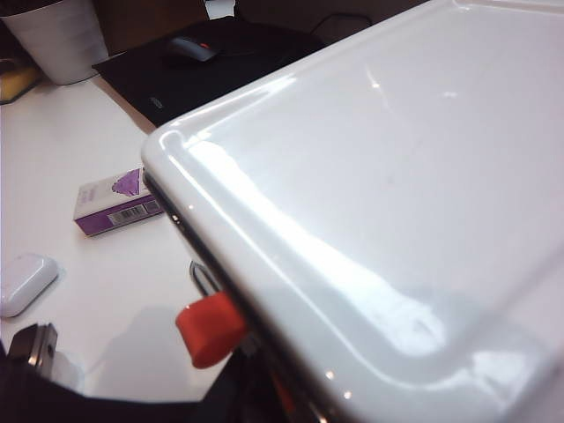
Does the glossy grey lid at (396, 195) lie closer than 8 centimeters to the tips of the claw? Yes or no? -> Yes
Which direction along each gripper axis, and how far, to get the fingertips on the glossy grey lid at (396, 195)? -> Right: 3.4 centimeters, up: 3.6 centimeters and forward: 2.0 centimeters
